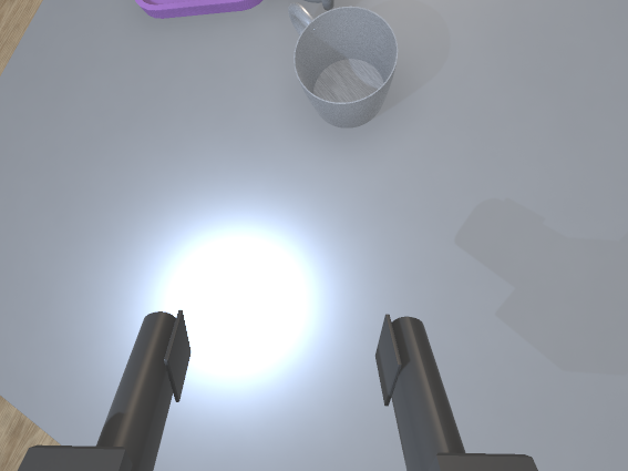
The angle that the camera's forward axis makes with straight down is 8°.
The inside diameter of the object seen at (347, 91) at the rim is 2.9 inches.
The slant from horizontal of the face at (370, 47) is 85°.
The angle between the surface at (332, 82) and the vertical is 90°.
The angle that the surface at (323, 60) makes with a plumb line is 7°.
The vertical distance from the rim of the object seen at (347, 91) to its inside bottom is 2.7 inches.
